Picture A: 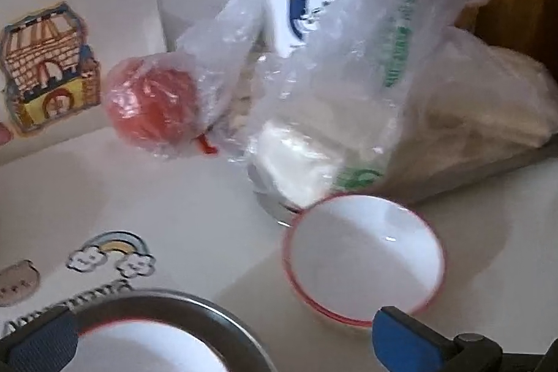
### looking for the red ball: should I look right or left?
left

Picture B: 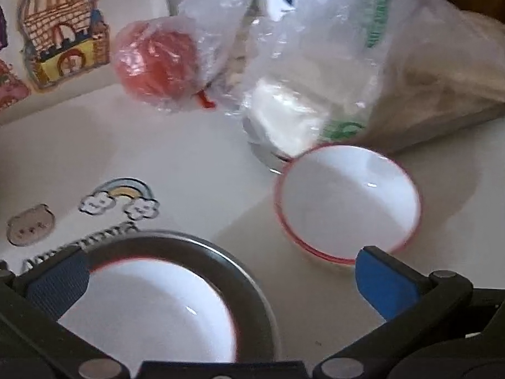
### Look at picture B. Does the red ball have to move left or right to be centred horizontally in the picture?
right

